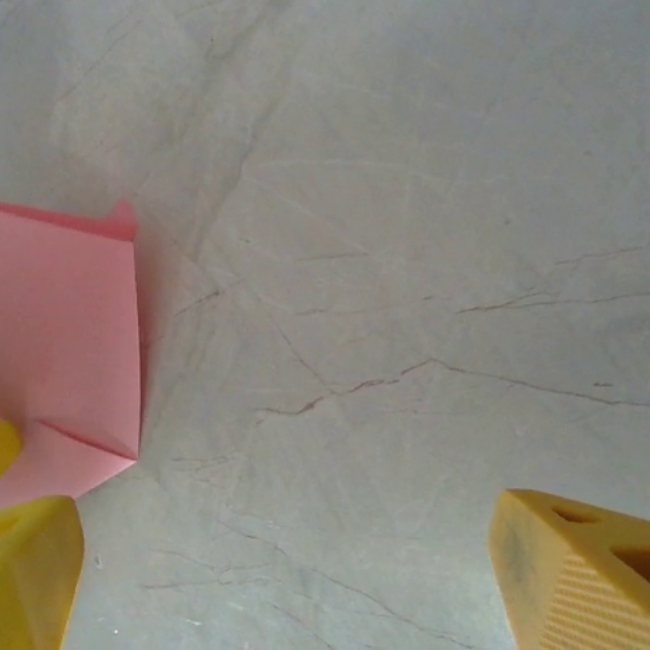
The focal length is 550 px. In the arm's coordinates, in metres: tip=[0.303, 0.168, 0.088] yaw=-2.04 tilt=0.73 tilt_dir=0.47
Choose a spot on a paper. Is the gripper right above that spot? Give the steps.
Paper: pixel (59, 329)
Where the gripper would land: (441, 426)
Error right in the image ≈ -0.165 m
Error up in the image ≈ 0.022 m
Image right, in the arm's axes = (cos(yaw), sin(yaw)) = (cos(-2.04), sin(-2.04)) = (-0.452, -0.892)
Image up, in the arm's axes = (-sin(yaw), cos(yaw)) = (0.892, -0.452)
Move = error right · image right + error up · image up = -0.165 · (-0.452, -0.892) + 0.022 · (0.892, -0.452) = (0.094, 0.137) m
Goal = tip + move = (0.303, 0.168) + (0.094, 0.137) = (0.397, 0.305) m
Distance to move = √(0.094² + 0.137²) = 0.166 m
Lined up (within 0.02 m)? 0.166 ≥ 0.02, so no
